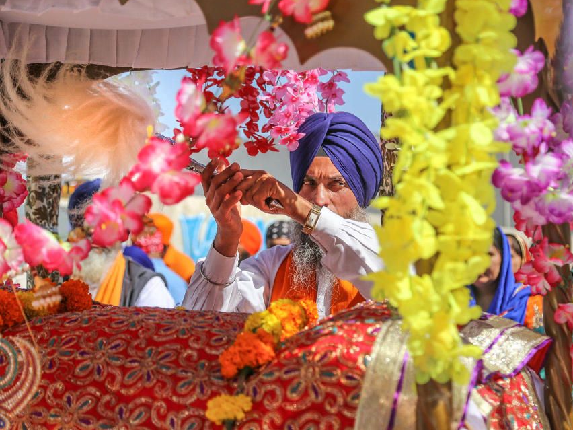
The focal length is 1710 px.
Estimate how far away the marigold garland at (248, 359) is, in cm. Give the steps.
Edges: (301, 300), (209, 421)
Real size ≈ 28.3 cm
Apparent size = √((301 − 209)² + (421 − 300)²) = 152 px
Distance from the camera = focal length × real size ÷ apparent size = 1710 × 28.3 ÷ 152 = 318.4 cm
